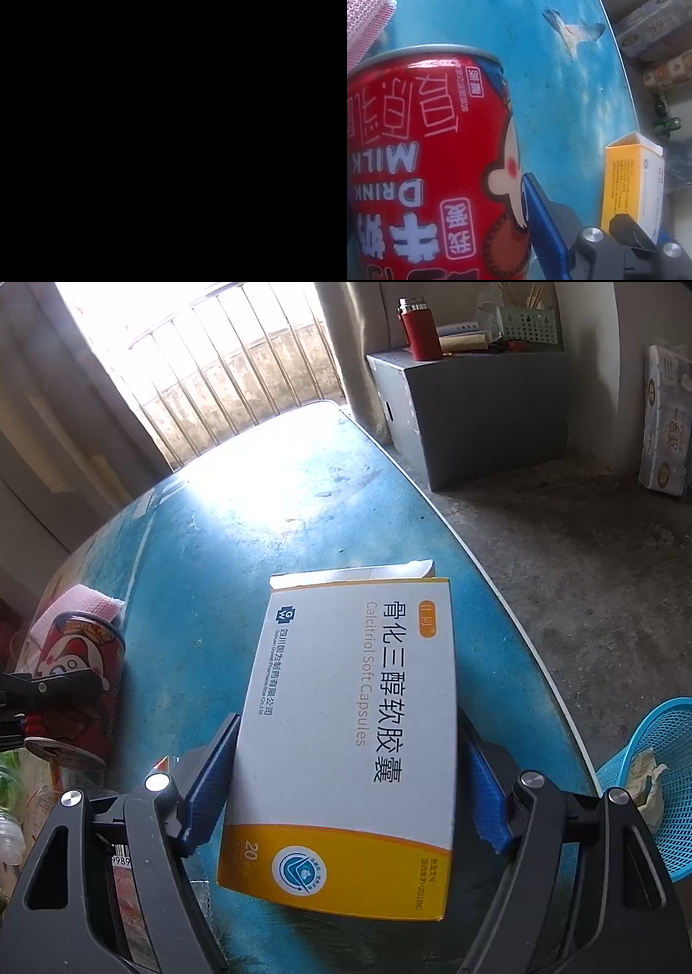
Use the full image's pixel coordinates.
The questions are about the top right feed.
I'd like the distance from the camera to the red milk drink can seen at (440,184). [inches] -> Approximately 3.1 in.
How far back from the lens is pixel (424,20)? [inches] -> 5.8 in, roughly.
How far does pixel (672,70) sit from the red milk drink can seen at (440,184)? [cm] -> Around 159.1 cm, point to point.
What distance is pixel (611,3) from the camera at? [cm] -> 119.6 cm, roughly.
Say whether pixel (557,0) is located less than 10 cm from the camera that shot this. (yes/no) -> no
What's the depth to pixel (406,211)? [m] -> Pixel (406,211) sits about 0.076 m away.
